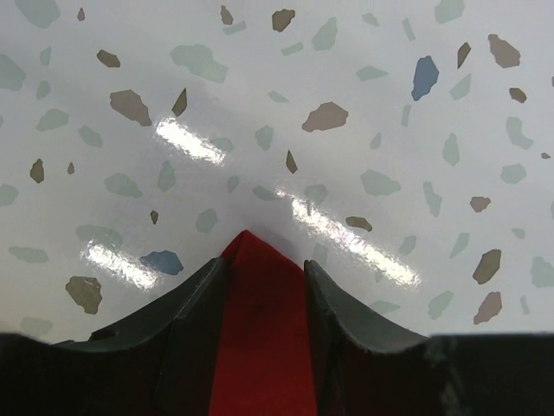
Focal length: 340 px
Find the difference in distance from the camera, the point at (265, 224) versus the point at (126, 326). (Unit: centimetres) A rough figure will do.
~9 cm

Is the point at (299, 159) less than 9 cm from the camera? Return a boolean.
false

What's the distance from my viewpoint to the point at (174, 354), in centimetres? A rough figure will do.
~7 cm

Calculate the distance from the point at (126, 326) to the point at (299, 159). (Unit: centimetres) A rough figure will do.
~11 cm

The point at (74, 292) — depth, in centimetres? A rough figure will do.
~16 cm

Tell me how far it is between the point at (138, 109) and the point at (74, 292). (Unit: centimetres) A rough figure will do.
~9 cm

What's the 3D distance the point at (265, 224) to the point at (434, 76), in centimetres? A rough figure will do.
~11 cm

